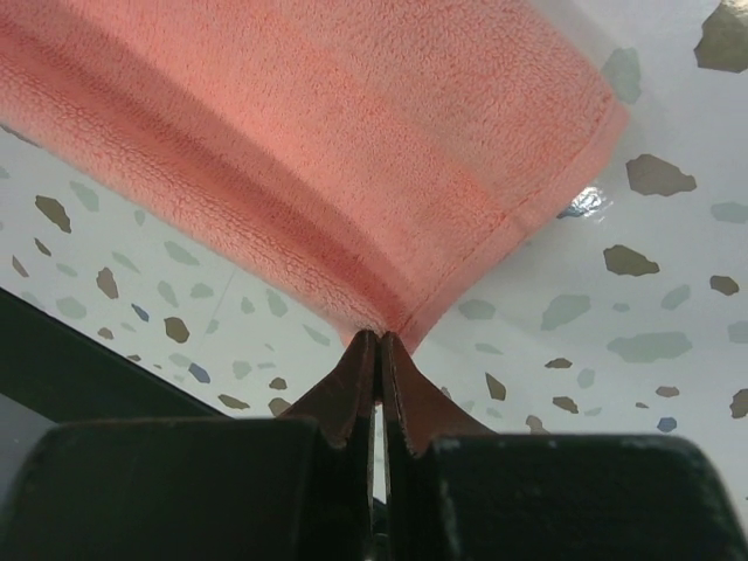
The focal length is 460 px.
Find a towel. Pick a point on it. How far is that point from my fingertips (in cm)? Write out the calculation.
Where the fingertips would meet: pixel (379, 343), depth ≈ 14.9 cm
Towel: pixel (365, 151), depth ≈ 15.2 cm
Ahead = object depth - fingertip depth = 15.2 - 14.9 = 0.3 cm
Right of the fingertips ≈ -0.5 cm
Down from the fingertips ≈ -6.3 cm
Distance = √(ahead² + right² + down²) = √(0.3² + (-0.5)² + (-6.3)²) = 6.3 cm
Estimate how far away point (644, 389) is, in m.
0.187
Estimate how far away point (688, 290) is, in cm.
15.7
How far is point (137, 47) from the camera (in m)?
0.146
